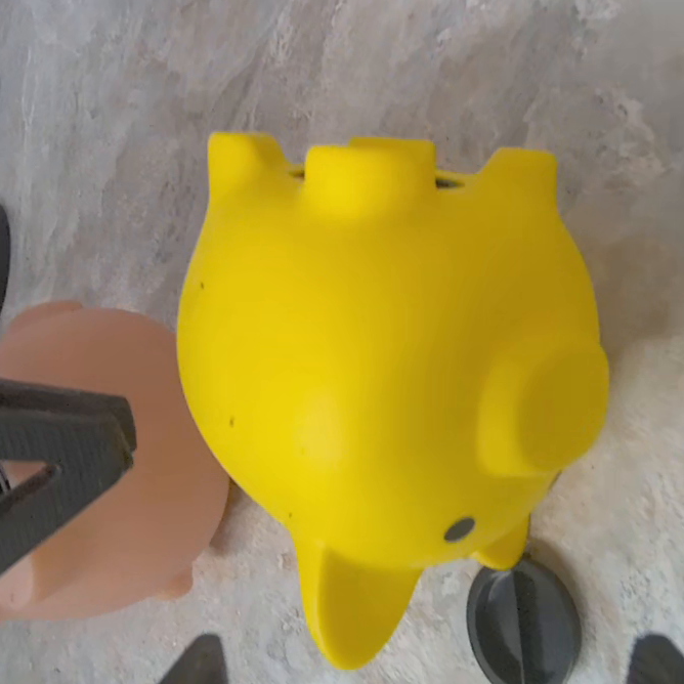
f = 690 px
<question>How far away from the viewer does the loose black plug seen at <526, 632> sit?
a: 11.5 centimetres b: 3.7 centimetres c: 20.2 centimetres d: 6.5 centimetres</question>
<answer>c</answer>
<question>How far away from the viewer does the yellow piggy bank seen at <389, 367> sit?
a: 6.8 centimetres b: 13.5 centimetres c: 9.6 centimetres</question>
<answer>b</answer>
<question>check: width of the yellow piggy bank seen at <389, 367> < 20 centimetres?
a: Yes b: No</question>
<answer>a</answer>
